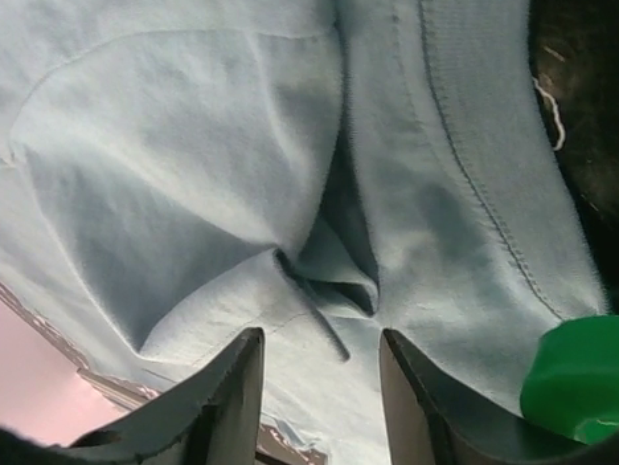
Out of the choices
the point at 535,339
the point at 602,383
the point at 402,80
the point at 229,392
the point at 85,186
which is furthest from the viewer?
the point at 85,186

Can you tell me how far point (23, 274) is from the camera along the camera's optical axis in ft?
1.688

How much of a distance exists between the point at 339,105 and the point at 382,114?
11 mm

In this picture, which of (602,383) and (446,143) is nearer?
(602,383)

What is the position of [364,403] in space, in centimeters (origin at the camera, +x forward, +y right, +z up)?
(28.1, 3.1, -9.5)

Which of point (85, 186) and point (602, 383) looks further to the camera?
point (85, 186)

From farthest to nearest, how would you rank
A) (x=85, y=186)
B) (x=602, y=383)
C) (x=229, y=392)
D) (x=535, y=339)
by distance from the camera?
(x=85, y=186), (x=535, y=339), (x=229, y=392), (x=602, y=383)

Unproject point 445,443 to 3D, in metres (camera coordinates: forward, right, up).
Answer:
(0.072, 0.019, -0.030)

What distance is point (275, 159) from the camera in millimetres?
146

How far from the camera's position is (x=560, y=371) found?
0.078 metres

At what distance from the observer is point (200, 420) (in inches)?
3.20

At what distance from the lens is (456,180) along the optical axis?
5.06 inches

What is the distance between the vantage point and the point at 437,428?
77mm

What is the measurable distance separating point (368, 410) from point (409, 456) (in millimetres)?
202

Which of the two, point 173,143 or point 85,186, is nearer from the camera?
point 173,143

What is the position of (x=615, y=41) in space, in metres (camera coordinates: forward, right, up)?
(0.096, 0.057, 0.035)

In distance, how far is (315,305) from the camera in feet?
0.581

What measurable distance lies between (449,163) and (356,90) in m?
0.028

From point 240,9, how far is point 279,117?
2.6 cm

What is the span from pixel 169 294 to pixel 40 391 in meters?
0.740

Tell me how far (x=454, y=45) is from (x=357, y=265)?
0.249 ft

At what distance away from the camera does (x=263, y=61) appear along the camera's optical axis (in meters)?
0.129

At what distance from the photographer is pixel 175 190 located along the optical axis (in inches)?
7.19
